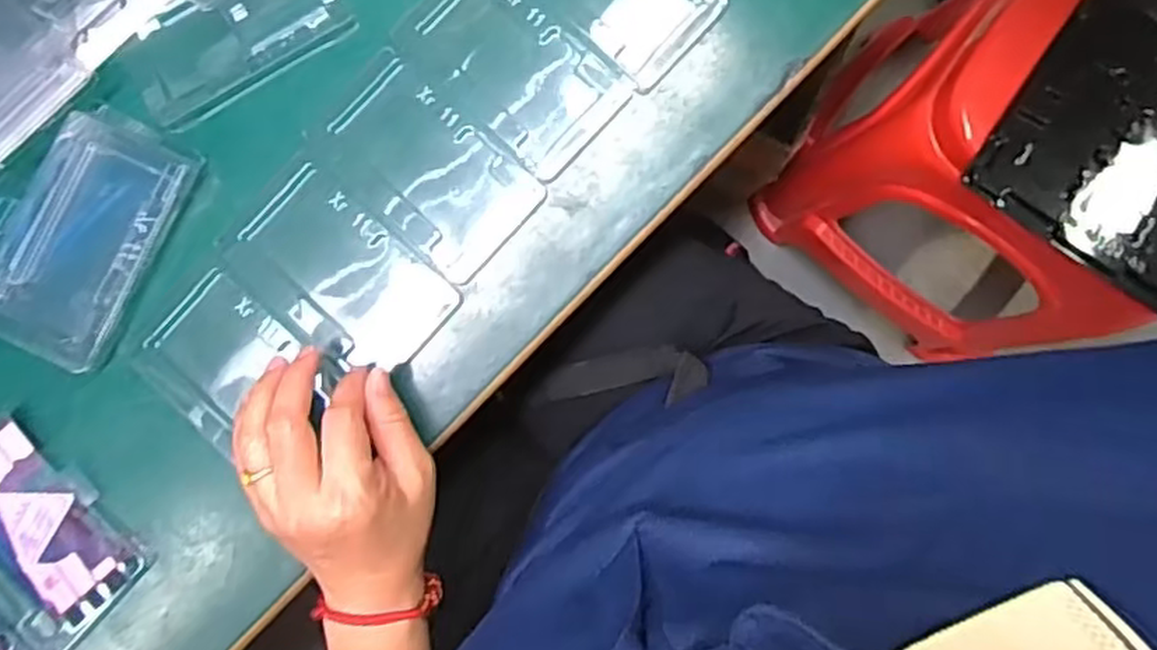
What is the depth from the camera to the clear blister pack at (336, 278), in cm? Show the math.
Opposite edges: (262, 205), (421, 350)
Real size across the line of sight ≈ 12.1 cm
Size in pixels = √((421 − 262)² + (350 − 205)²) = 215 px
Focal length ≈ 810 px
Depth = focal length × real size / size in pixels = 810 × 12.1 / 215 = 45.6 cm
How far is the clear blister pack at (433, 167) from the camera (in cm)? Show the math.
Opposite edges: (348, 101), (507, 242)
Real size across the line of sight ≈ 12.1 cm
Size in pixels = √((507 − 348)² + (242 − 101)²) = 213 px
Depth = focal length × real size / size in pixels = 810 × 12.1 / 213 = 46.0 cm
